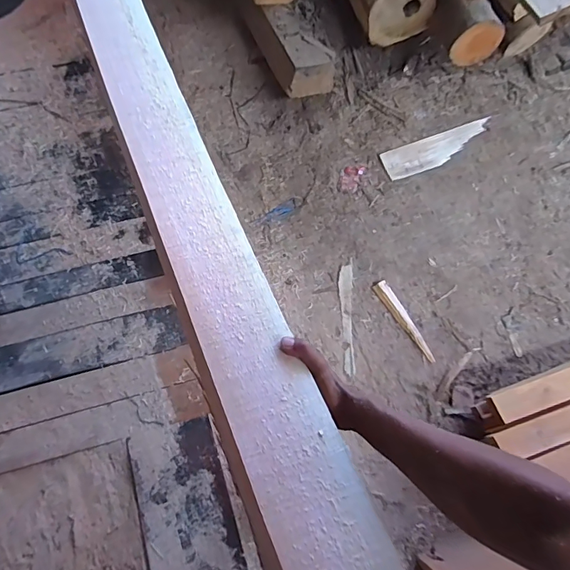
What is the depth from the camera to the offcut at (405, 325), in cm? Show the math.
Edges: (377, 282), (435, 362)
Actual size across the view ≈ 35.9 cm
Size in pixels = √((435 - 377)² + (362 - 282)²) = 99 px
Focal length ≈ 430 px
Depth = focal length × actual size / size in pixels = 430 × 35.9 / 99 = 155.9 cm
